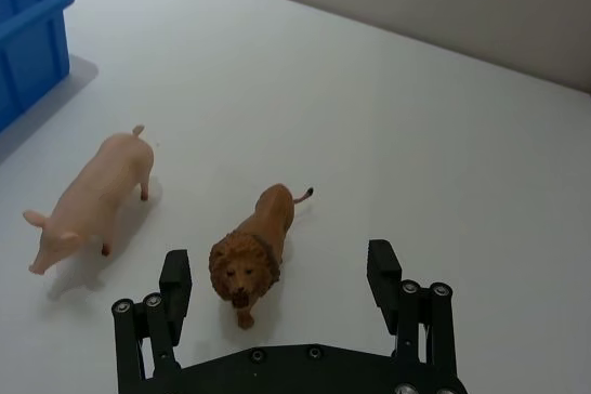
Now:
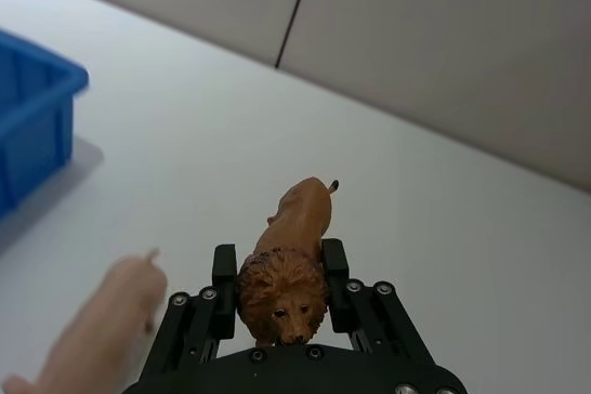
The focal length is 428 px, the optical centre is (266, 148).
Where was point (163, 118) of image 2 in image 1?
[152, 38]
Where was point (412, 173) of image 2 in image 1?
[389, 76]
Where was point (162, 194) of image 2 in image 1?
[153, 98]
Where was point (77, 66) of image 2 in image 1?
out of view
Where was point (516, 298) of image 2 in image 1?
[479, 173]
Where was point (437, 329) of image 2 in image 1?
[402, 197]
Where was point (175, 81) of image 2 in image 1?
[162, 6]
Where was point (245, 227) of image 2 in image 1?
[228, 123]
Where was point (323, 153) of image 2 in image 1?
[303, 61]
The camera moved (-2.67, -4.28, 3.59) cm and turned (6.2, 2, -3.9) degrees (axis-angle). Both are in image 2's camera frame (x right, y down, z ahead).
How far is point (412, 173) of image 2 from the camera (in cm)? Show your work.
In image 1: (389, 76)
Lens distortion: small
Without the rotation = (389, 76) rotated by (-6.2, -2, 3.9) degrees = (375, 131)
Shift in y = 131 - 173 = -42 px
Pixels from centre = 131 - 148 = -17 px
Depth = (focal length * move down - pixels from centre * move ahead) / shift = (428 * (-4.28) - (-17) * 3.59) / (-42) = (-1831.84 - (-61.03)) / (-42) = -1770.81 / (-42) = 42.2 cm
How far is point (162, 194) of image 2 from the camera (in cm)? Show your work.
In image 1: (153, 98)
Lens distortion: small
Without the rotation = (153, 98) rotated by (-6.2, -2, 3.9) degrees = (140, 136)
Shift in y = 136 - 194 = -58 px
Pixels from centre = 136 - 148 = -12 px
Depth = (focal length * move down - pixels from centre * move ahead) / shift = (428 * (-4.28) - (-12) * 3.59) / (-58) = (-1831.84 - (-43.08)) / (-58) = -1788.76 / (-58) = 30.8 cm
